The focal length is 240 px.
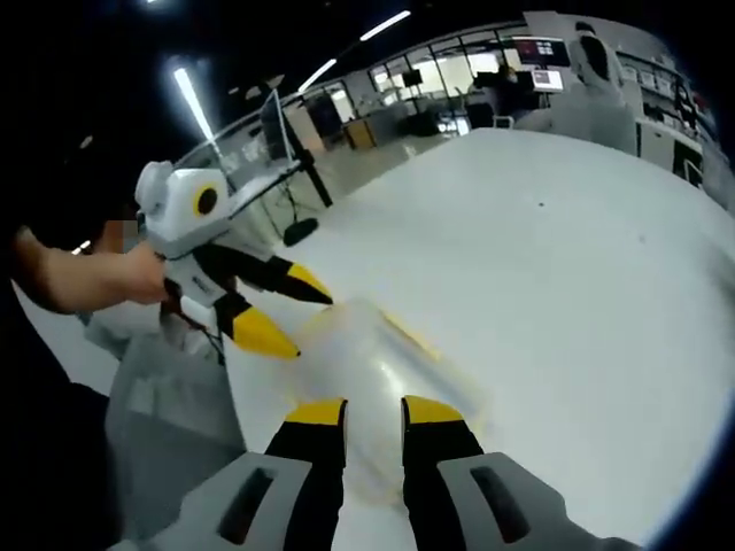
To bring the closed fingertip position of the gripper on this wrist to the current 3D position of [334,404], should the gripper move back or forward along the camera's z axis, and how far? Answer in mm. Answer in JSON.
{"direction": "back", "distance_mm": 36}

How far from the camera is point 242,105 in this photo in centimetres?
367.9

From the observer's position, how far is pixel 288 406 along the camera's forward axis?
0.835 feet

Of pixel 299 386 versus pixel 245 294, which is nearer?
pixel 299 386

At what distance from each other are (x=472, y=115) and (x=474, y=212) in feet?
12.94

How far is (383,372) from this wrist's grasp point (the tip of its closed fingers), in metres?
0.13

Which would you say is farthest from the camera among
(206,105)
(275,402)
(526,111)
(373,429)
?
(206,105)

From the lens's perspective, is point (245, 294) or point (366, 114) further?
point (366, 114)

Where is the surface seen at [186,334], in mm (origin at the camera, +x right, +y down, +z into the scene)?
(-627, 177, 638)

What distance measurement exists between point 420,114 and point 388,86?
1129 mm

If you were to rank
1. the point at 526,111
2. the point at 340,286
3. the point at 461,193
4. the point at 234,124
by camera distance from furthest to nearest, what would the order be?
the point at 234,124 → the point at 526,111 → the point at 461,193 → the point at 340,286

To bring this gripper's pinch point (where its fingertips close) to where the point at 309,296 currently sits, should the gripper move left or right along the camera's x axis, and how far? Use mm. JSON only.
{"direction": "left", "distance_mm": 68}

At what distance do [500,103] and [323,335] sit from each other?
2658 millimetres

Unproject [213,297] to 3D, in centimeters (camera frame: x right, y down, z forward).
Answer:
(-11.6, 1.1, 15.1)

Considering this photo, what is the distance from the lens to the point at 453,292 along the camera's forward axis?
293 mm

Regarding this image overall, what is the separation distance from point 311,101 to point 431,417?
6031 mm

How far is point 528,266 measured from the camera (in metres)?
0.27

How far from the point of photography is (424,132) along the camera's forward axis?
4.08 meters

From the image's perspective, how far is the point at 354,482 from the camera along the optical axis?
16.9 cm

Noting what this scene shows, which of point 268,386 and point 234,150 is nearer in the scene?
point 268,386

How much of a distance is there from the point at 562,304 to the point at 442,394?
0.559 ft

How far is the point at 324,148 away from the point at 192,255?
5.75m

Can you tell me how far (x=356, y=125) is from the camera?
4188mm

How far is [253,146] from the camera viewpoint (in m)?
4.38

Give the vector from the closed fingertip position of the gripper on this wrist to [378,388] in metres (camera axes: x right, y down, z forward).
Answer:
(-0.004, 0.056, 0.110)

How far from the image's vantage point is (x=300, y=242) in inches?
22.29

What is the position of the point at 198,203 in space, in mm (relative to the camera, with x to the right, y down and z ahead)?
(-139, -64, 152)
